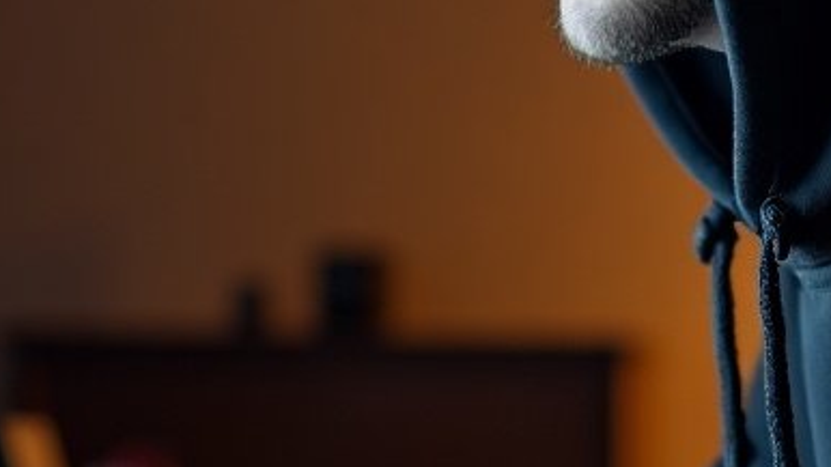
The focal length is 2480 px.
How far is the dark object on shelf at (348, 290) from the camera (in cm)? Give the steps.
Endpoints: (352, 246), (352, 345)
Physical span ≈ 11.2 cm
Span in the image = 345 - 246 = 99 px
Distance = focal length * physical span / span in the image = 2480 * 11.2 / 99 = 280.6 cm
